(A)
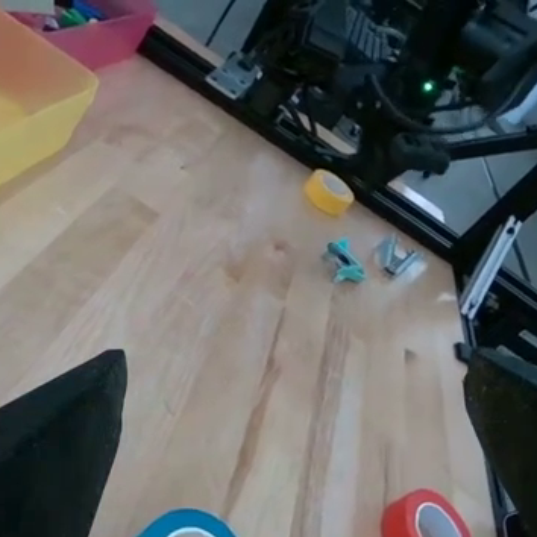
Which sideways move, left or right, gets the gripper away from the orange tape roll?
left
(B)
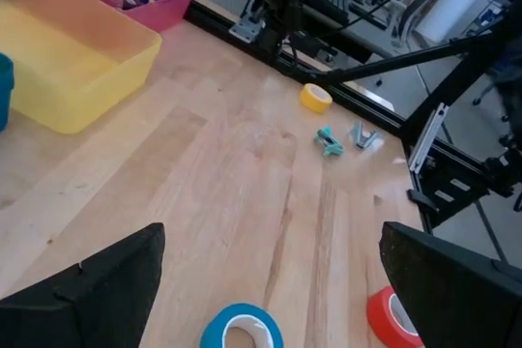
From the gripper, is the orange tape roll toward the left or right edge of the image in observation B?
right
